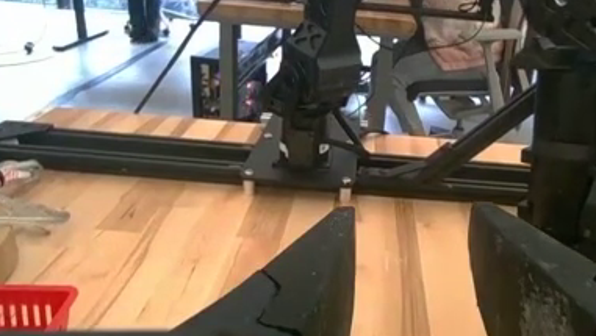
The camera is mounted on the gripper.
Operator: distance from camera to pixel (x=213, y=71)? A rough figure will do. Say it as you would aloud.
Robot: two hundred forty-nine centimetres
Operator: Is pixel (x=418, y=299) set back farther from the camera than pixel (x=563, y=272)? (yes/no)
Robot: yes
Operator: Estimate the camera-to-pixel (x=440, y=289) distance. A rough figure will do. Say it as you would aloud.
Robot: forty-three centimetres
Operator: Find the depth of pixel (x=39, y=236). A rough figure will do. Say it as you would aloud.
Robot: fifty centimetres
